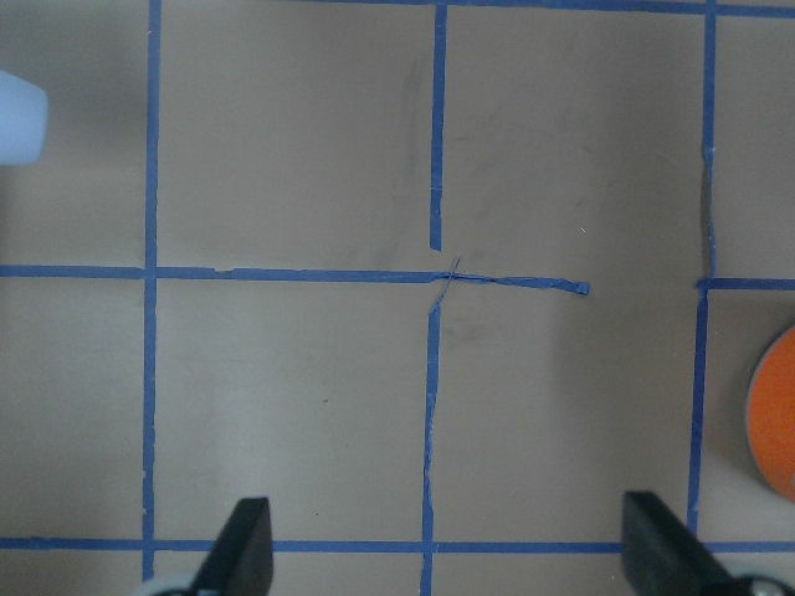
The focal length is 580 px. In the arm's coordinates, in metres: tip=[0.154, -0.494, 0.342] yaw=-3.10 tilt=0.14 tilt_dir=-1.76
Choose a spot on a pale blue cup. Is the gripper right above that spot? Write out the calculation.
Pale blue cup: at (22, 102)
Where the gripper would land: (402, 374)
Gap right in the picture ~ -0.269 m
Gap up in the picture ~ 0.208 m
Picture right, in the arm's axes = (cos(yaw), sin(yaw)) = (cos(-3.10), sin(-3.10)) = (-0.999, -0.042)
Picture up, in the arm's axes = (-sin(yaw), cos(yaw)) = (0.042, -0.999)
Move = gap right * picture right + gap up * picture up = -0.269 * (-0.999, -0.042) + 0.208 * (0.042, -0.999) = (0.277, -0.196) m
New position = tip + move = (0.154, -0.494) + (0.277, -0.196) = (0.431, -0.690) m
Distance to move = sqrt(0.277**2 + (-0.196)**2) = 0.339 m
Lined up (within 0.02 m)? 0.339 >= 0.02, so no
